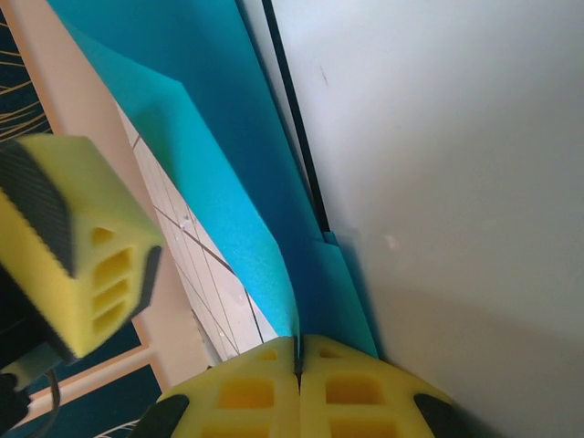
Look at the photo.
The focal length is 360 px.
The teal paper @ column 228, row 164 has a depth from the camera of 8 centimeters.
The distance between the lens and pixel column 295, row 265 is 8 centimeters.
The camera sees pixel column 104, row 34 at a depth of 7 centimeters.
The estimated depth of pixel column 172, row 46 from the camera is 7 centimeters.
